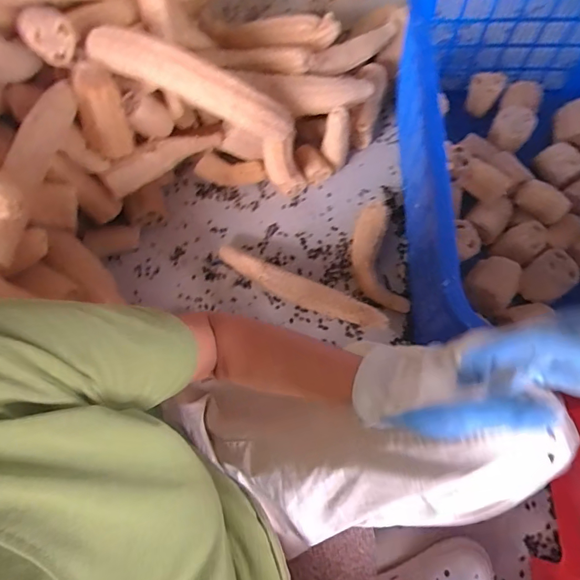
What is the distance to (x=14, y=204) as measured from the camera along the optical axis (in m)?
0.657

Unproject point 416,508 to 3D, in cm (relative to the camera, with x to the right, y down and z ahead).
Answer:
(12.5, 21.6, 40.5)

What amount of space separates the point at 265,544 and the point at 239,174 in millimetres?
822

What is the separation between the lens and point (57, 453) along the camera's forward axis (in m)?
0.224

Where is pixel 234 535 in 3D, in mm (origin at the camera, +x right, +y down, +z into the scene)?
(-50, 222, 376)

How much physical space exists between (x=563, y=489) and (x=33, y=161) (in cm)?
109.8

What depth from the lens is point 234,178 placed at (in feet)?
3.355

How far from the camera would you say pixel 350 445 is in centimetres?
38.6

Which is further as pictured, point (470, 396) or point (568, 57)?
point (568, 57)

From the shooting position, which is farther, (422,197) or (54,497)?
(422,197)

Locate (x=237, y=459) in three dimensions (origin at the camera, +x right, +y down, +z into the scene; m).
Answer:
(-0.053, 0.171, 0.421)

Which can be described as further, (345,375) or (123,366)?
(345,375)

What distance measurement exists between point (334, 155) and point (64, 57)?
58.3 centimetres

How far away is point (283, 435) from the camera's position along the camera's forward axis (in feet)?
1.365

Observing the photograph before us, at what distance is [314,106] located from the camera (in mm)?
896

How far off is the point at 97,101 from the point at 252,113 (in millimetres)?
304

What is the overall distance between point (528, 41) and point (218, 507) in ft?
3.863

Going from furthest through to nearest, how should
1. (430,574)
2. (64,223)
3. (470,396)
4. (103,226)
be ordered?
1. (103,226)
2. (64,223)
3. (430,574)
4. (470,396)

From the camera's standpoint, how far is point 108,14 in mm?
863

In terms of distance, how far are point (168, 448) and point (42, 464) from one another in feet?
0.283

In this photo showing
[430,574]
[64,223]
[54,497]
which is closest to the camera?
[54,497]

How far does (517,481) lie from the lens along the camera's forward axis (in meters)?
0.361

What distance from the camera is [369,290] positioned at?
2.938 ft
